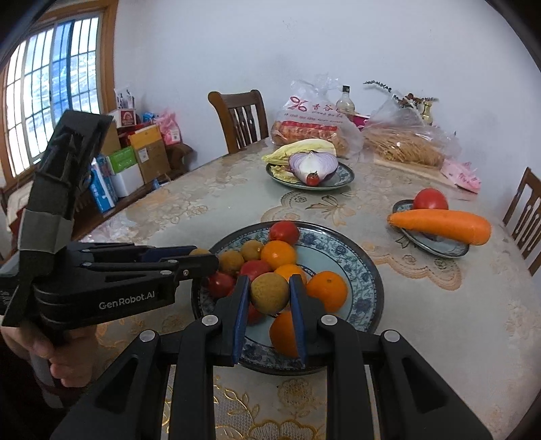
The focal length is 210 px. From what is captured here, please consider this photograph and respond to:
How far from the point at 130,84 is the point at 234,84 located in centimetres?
117.5

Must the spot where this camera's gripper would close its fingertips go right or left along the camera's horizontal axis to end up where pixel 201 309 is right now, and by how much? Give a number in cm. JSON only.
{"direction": "left", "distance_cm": 5.8}

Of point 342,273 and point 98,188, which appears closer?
point 342,273

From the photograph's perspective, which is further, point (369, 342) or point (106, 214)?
point (106, 214)

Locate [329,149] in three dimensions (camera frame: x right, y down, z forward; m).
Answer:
(0.120, -0.159, 0.394)

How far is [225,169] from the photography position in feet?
1.484

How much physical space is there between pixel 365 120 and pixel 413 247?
2.141 feet

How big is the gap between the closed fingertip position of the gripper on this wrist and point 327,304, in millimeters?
52

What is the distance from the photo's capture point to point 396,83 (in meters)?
0.731

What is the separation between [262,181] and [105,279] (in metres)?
0.342

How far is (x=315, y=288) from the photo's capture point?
0.157 meters

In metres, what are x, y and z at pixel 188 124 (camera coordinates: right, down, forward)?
(-0.672, -0.838, 1.451)

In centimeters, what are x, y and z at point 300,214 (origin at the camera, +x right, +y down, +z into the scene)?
(4.3, -1.9, 30.1)

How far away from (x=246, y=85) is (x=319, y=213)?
121.5 cm

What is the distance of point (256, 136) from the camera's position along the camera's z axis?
0.987m

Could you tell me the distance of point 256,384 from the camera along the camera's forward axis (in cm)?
12.1

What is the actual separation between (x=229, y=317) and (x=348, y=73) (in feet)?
3.953

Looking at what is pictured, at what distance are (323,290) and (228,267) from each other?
0.087 metres

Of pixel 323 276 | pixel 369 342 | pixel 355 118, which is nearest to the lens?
pixel 369 342

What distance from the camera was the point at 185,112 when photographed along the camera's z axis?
4.577 ft

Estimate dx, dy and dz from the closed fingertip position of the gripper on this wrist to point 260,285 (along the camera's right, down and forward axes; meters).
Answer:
(-0.007, -0.005, -0.021)

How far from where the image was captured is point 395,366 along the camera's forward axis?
0.157 feet

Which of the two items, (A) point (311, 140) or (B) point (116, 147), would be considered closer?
(A) point (311, 140)

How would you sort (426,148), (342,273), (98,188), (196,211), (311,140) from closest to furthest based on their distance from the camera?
(342,273)
(196,211)
(311,140)
(426,148)
(98,188)

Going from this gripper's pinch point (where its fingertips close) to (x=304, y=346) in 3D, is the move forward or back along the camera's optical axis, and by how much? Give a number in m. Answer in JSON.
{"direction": "back", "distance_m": 0.061}

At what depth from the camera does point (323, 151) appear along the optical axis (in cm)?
38.5

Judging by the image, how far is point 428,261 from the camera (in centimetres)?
21.2
